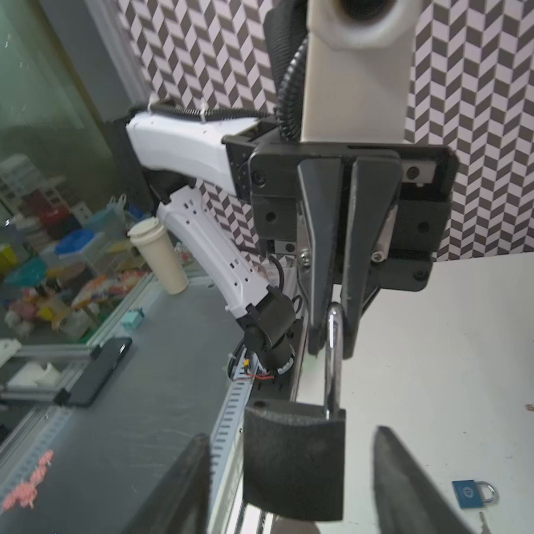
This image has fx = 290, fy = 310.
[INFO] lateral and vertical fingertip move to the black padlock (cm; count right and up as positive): 0.3, 1.5
